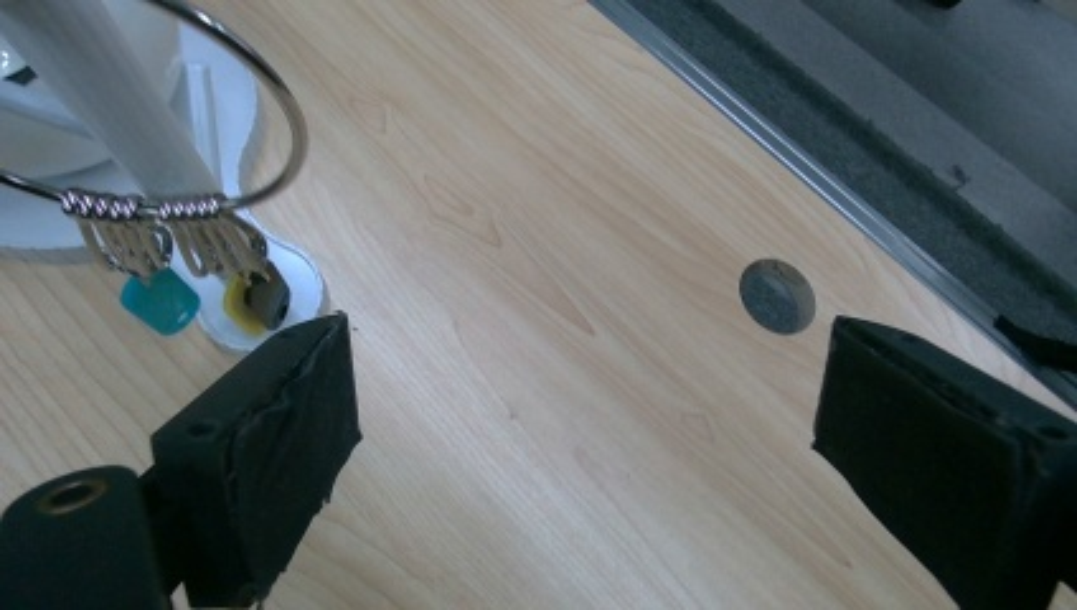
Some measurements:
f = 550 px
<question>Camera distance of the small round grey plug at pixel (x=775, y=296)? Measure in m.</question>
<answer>0.330</answer>
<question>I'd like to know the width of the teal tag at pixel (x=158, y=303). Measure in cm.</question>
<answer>2.9</answer>
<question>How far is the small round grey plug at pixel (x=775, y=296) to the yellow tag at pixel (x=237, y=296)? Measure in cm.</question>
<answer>28.7</answer>
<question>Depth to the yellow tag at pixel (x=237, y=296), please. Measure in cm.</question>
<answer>23.5</answer>
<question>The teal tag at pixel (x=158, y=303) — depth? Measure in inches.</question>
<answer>8.1</answer>
